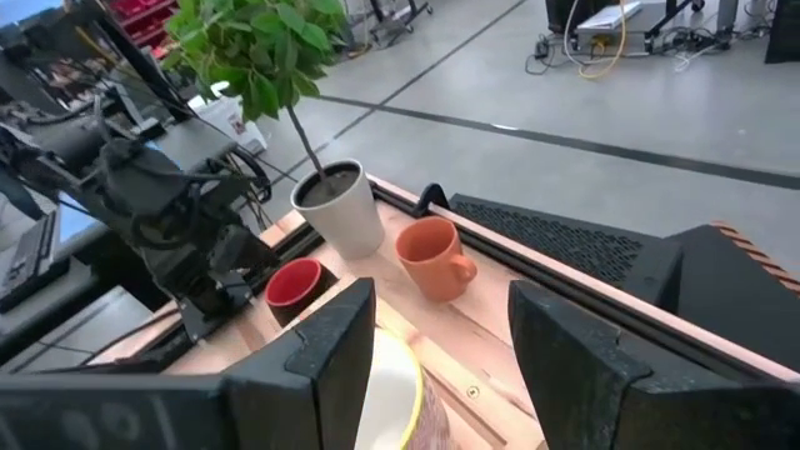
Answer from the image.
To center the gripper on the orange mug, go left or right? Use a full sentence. Aligning the TCP with the orange mug requires a shift to the right.
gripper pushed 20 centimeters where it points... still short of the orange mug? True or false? true
